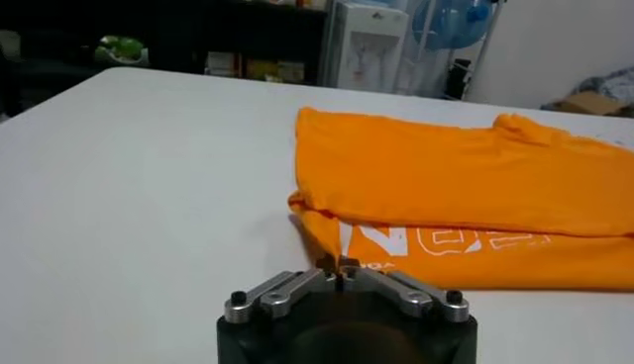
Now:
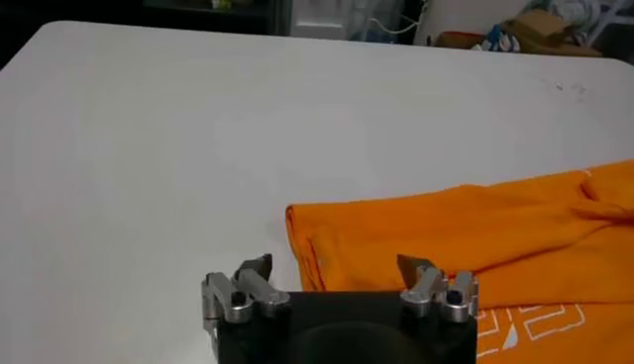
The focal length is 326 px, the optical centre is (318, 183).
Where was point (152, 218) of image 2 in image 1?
[137, 216]
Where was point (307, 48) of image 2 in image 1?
[337, 95]
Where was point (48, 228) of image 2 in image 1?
[31, 214]
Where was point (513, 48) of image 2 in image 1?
hidden
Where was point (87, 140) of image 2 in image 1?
[103, 147]
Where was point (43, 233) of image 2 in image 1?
[24, 218]
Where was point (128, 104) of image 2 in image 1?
[153, 123]
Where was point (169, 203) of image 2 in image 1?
[161, 205]
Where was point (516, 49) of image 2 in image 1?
hidden
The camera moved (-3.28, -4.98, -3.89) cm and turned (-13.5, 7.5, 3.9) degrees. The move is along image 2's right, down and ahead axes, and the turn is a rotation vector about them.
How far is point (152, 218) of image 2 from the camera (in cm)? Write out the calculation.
In image 1: (137, 216)
Lens distortion: small
Corrected for the turn = (137, 216) rotated by (13.5, -7.5, -3.9) degrees = (77, 153)
Disparity in x = 77 − 152 = -75 px
Pixels from centre = 77 − 318 = -241 px
Depth = (focal length × move right − pixels from centre × move ahead) / disparity = (326 × (-3.28) − (-241) × (-3.89)) / (-75) = (-1069.28 − 937.49) / (-75) = -2006.77 / (-75) = 26.8 cm
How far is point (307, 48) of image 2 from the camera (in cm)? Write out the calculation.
In image 1: (337, 95)
Lens distortion: small
Corrected for the turn = (337, 95) rotated by (13.5, -7.5, -3.9) degrees = (284, 5)
Disparity in y = 5 − 48 = -43 px
Pixels from centre = 5 − 183 = -178 px
Depth = (focal length × move down − pixels from centre × move ahead) / disparity = (326 × (-4.98) − (-178) × (-3.89)) / (-43) = (-1623.48 − 692.42) / (-43) = -2315.9 / (-43) = 53.9 cm
